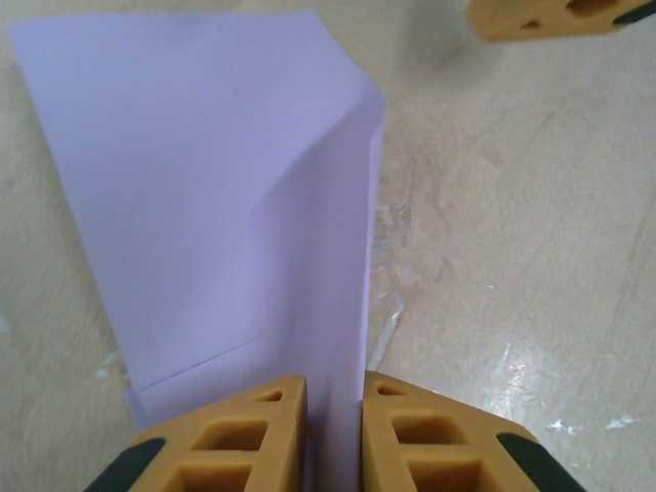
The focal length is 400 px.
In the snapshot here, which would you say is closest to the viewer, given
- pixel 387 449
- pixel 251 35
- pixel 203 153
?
pixel 387 449

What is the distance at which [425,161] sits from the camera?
13.5cm

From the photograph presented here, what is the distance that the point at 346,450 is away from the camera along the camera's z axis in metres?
0.081

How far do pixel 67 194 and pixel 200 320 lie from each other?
0.174 feet

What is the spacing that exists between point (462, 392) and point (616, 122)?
0.422ft

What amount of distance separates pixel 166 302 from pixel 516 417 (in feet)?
0.320

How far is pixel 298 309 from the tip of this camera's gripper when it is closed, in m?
0.023

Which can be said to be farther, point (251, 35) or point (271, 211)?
point (251, 35)

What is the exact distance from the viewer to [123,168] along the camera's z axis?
11.4cm

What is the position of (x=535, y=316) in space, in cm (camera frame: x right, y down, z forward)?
(6.3, 2.2, 11.9)

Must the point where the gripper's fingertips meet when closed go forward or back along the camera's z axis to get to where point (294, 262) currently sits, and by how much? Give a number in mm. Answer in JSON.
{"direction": "forward", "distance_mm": 18}

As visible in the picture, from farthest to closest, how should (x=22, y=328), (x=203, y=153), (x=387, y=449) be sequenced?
(x=203, y=153)
(x=22, y=328)
(x=387, y=449)

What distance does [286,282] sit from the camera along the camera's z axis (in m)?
0.109

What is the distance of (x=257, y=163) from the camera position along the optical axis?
12.2 cm

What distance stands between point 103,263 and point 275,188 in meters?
0.051

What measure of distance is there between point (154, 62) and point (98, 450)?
11.5 centimetres

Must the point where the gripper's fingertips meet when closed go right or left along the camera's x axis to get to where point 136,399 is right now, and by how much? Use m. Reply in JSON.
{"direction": "left", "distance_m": 0.045}

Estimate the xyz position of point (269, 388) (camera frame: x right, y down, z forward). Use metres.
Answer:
(-0.011, 0.030, 0.082)

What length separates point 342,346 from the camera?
0.344 feet

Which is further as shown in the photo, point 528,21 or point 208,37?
point 208,37

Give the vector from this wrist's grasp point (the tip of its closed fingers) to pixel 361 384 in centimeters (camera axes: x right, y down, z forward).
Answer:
(0.7, -0.5, -1.1)

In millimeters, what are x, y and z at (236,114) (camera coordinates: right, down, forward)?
(-28, -41, 128)

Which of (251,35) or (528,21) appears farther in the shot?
(251,35)

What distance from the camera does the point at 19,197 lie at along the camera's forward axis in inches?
4.29

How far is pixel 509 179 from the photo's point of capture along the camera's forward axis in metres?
0.138

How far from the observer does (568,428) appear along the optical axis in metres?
0.107

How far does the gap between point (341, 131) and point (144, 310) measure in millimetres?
81
